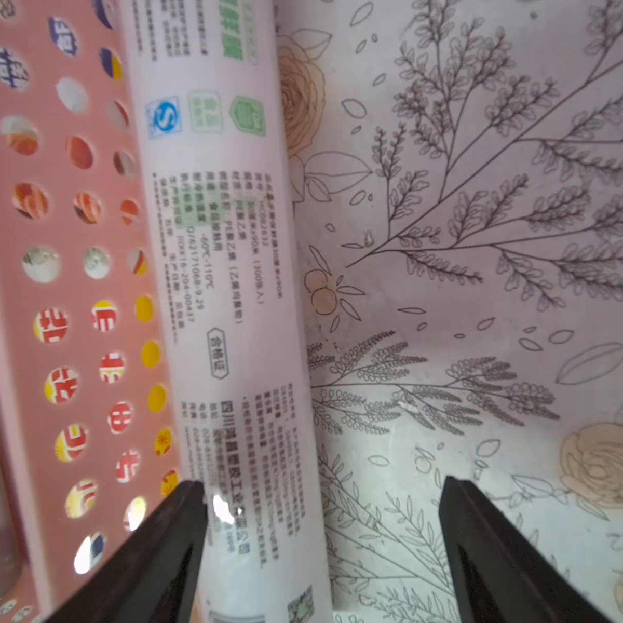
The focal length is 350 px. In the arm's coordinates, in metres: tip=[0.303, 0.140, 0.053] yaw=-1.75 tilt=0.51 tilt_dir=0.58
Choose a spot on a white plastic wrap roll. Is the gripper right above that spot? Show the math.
White plastic wrap roll: at (200, 48)
Going straight down, the gripper lands at: (364, 432)
Offset right in the picture ≈ -0.036 m
Offset up in the picture ≈ 0.115 m
Picture right, in the arm's axes = (cos(yaw), sin(yaw)) = (cos(-1.75), sin(-1.75)) = (-0.178, -0.984)
Picture up, in the arm's axes = (-sin(yaw), cos(yaw)) = (0.984, -0.178)
Move = offset right * picture right + offset up * picture up = -0.036 * (-0.178, -0.984) + 0.115 * (0.984, -0.178) = (0.120, 0.015) m
Target = tip + move = (0.303, 0.140) + (0.120, 0.015) = (0.423, 0.155) m
Distance to move = sqrt(0.120^2 + 0.015^2) = 0.121 m
Lined up (within 0.02 m)? 0.121 >= 0.02, so no
